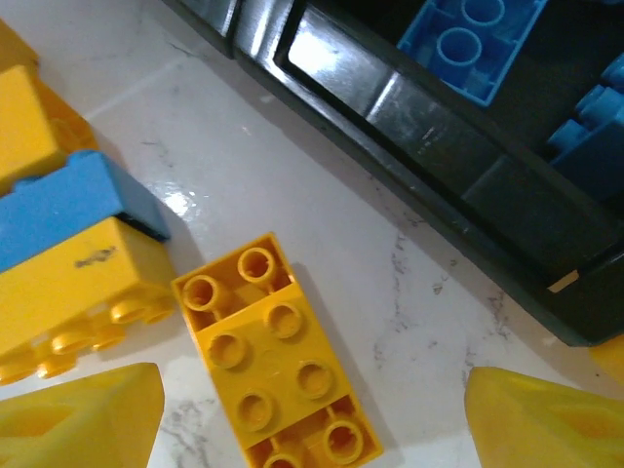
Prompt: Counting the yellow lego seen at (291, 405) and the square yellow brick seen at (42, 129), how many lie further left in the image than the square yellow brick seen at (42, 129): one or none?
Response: None

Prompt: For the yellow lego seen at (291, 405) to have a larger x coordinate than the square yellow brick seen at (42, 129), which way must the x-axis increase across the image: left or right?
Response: Right

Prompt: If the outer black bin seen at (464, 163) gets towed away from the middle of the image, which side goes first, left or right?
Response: Right

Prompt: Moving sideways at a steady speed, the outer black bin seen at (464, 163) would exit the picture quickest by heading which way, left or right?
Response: Right

